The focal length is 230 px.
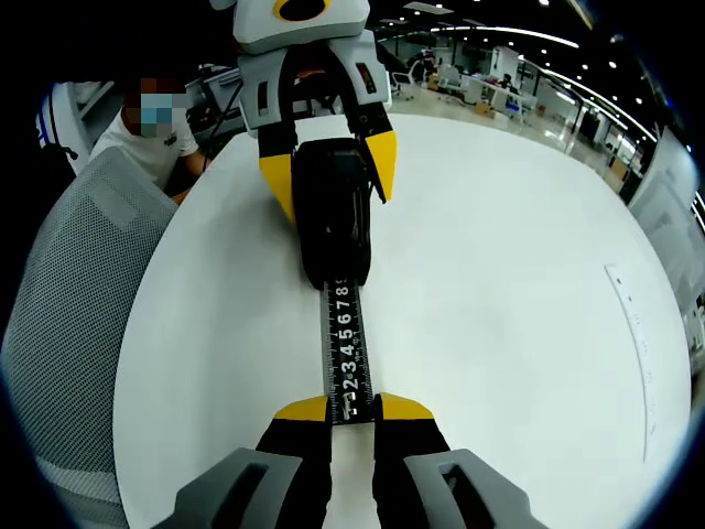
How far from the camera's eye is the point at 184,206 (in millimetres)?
248

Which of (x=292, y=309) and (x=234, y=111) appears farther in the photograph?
(x=234, y=111)

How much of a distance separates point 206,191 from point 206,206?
0.047 metres

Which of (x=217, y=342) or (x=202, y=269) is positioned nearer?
(x=217, y=342)

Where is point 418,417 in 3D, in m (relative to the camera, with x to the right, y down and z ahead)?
(0.025, 0.053, 0.078)

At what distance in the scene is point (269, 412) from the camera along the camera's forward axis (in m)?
0.118

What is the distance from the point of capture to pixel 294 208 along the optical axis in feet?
0.471

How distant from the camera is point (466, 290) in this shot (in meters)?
0.162

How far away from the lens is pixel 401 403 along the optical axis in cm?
8.9

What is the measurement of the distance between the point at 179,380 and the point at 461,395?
0.639 ft

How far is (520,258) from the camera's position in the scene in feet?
0.589

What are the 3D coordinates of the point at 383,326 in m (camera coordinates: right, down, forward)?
(0.019, 0.029, 0.149)

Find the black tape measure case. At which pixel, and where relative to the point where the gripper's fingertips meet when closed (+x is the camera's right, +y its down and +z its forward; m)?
(334,209), offset (-0.015, -0.101, -0.001)

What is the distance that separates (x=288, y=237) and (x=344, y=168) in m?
0.100

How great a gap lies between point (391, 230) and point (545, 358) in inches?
6.65

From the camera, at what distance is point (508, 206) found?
22.4cm

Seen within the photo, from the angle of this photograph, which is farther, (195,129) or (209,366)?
(195,129)

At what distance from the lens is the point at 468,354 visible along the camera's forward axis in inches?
5.33
